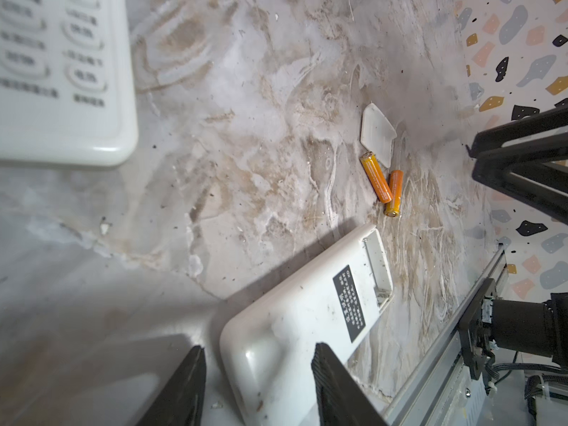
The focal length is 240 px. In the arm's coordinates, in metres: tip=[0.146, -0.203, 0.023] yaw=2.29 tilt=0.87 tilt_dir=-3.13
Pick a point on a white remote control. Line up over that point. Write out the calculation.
White remote control: at (27, 77)
Spot straight below the gripper: (255, 362)
Offset right in the image ~ -0.073 m
Offset up in the image ~ 0.077 m
Image right, in the arm's axes = (cos(yaw), sin(yaw)) = (cos(2.29), sin(2.29)) = (-0.659, 0.752)
Image up, in the arm's axes = (-sin(yaw), cos(yaw)) = (-0.752, -0.659)
Move = offset right * image right + offset up * image up = -0.073 * (-0.659, 0.752) + 0.077 * (-0.752, -0.659) = (-0.010, -0.106) m
New position = tip + move = (0.146, -0.203) + (-0.010, -0.106) = (0.136, -0.309) m
Distance to move = sqrt((-0.010)**2 + (-0.106)**2) = 0.106 m
Lined up to begin with (within 0.02 m)? 0.106 >= 0.02, so no
